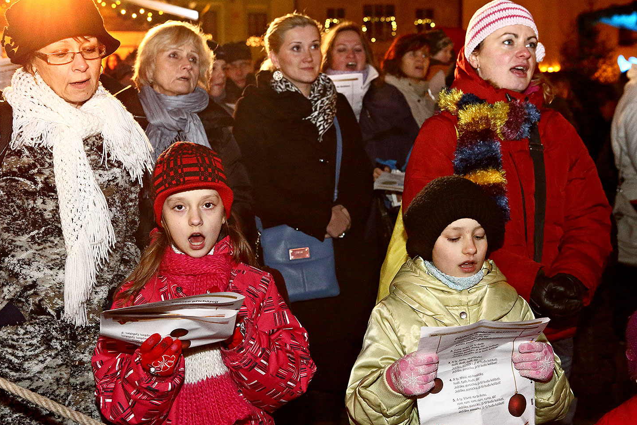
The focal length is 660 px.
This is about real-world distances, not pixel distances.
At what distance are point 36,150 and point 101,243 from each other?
17.5 inches

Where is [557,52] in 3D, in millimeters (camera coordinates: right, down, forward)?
(10362, -6913, 28665)

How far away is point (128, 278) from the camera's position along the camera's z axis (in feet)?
8.09

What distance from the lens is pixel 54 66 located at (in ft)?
8.63

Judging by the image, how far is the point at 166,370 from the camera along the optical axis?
1.98 metres

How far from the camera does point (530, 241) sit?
2.77 m

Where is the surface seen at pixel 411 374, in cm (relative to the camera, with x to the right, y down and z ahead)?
(29, 50, 203)

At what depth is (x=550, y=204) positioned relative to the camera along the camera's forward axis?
9.27 feet

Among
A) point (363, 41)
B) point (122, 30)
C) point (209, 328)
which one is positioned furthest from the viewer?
point (122, 30)

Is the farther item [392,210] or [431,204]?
[392,210]

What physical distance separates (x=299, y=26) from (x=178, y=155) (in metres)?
2.08

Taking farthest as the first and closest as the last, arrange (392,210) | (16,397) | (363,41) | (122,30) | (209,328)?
(122,30), (363,41), (392,210), (16,397), (209,328)

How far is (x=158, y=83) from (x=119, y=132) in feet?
3.82

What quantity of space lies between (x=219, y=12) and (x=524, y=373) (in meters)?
31.1

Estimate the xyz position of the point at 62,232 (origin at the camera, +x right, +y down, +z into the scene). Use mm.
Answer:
(-1015, 80, 2604)

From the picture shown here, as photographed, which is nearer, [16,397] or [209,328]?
[209,328]

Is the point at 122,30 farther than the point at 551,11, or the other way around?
the point at 551,11

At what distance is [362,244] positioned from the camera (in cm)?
425

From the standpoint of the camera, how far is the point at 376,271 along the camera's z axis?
4.26m

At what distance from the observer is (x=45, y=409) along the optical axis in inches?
101

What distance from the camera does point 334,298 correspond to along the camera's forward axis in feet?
13.4

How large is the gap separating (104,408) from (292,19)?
2.90m

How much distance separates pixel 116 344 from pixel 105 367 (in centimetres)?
9
